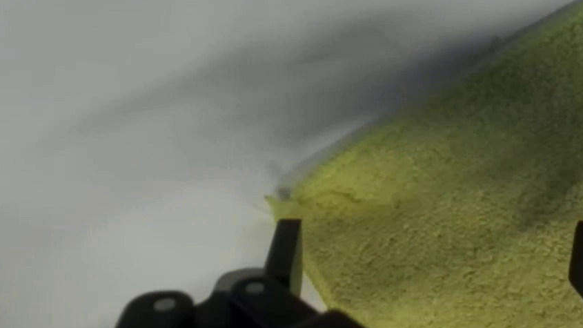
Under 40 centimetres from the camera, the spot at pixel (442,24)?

Yes

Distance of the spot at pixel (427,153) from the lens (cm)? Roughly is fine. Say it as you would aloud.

Eighteen centimetres

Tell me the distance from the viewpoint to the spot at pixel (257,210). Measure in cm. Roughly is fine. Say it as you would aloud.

Twenty centimetres

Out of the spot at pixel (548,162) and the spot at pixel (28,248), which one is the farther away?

The spot at pixel (28,248)

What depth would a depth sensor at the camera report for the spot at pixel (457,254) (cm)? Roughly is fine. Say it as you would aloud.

Nineteen centimetres

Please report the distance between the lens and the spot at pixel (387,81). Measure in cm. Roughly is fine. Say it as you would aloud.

Eighteen centimetres

